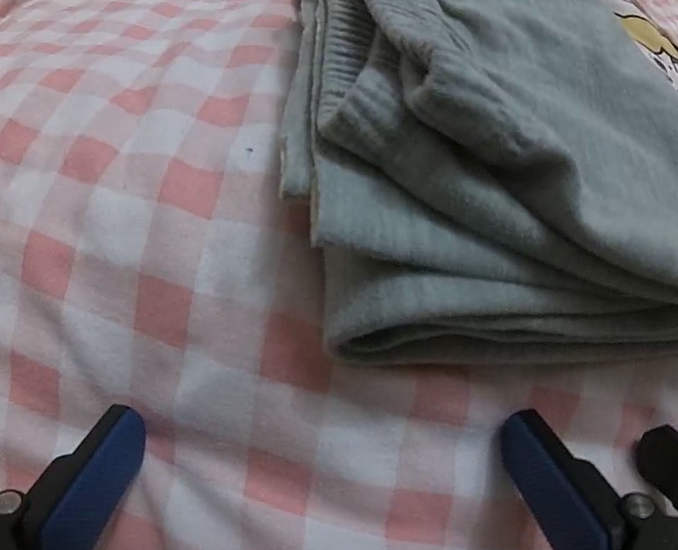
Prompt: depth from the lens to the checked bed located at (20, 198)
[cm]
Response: Close to 10.3 centimetres.

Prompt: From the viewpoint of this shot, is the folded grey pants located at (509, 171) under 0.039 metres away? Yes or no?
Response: No

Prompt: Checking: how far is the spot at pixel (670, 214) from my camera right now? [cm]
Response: Maybe 9.8 centimetres.

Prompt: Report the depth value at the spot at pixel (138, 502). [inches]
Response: I'd say 3.3 inches.

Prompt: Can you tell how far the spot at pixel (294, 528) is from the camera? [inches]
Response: That's 3.4 inches.

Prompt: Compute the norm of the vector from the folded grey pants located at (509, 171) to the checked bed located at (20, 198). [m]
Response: They're about 0.130 metres apart.

